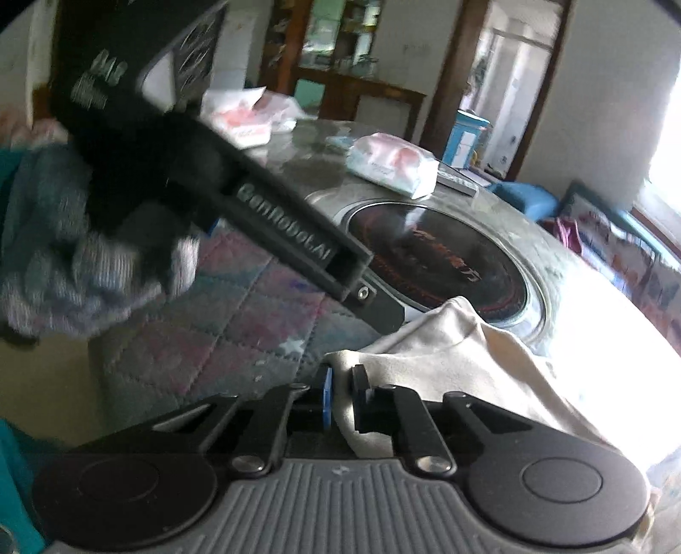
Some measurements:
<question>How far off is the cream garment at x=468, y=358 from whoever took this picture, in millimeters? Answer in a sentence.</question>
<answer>From the viewpoint of this photo, the cream garment at x=468, y=358 is 194 millimeters away.</answer>
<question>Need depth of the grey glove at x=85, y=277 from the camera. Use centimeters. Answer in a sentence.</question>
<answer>The grey glove at x=85, y=277 has a depth from the camera of 9.6 centimeters.</answer>
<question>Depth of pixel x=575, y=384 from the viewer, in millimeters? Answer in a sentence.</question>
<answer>Relative to the camera, pixel x=575, y=384 sits at a depth of 226 millimeters.</answer>
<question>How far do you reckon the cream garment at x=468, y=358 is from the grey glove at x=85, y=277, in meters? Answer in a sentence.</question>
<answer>In the real scene, the cream garment at x=468, y=358 and the grey glove at x=85, y=277 are separated by 0.217 meters, point to point.</answer>
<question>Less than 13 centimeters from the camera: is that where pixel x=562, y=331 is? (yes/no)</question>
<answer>No.</answer>
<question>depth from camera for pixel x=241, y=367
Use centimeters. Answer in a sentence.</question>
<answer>From the viewpoint of this photo, pixel x=241, y=367 is 19.0 centimeters away.</answer>
